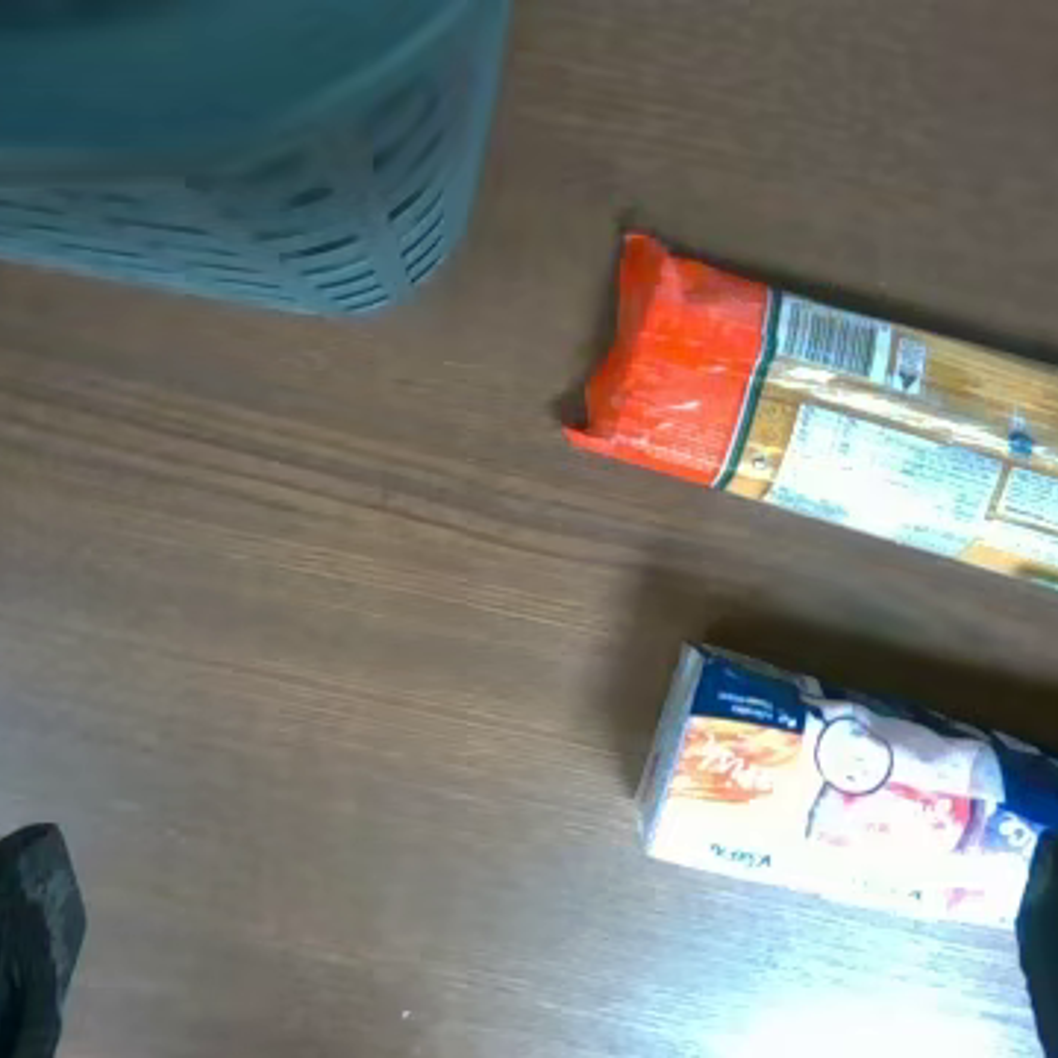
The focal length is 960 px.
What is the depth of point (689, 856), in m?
0.335
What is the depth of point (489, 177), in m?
0.395
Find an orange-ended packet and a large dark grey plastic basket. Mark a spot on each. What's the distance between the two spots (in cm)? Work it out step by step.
Orange-ended packet: at (909, 436), depth ~ 36.0 cm
Large dark grey plastic basket: at (218, 148), depth ~ 11.4 cm
Offset in the image plane ~ 17.5 cm
Depth offset = 36.0 - 11.4 = 24.6 cm
Total distance = sqrt(offset in the image plane**2 + depth offset**2) = sqrt(17.5**2 + 24.6**2) = 30.2 cm
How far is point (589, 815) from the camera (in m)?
0.389
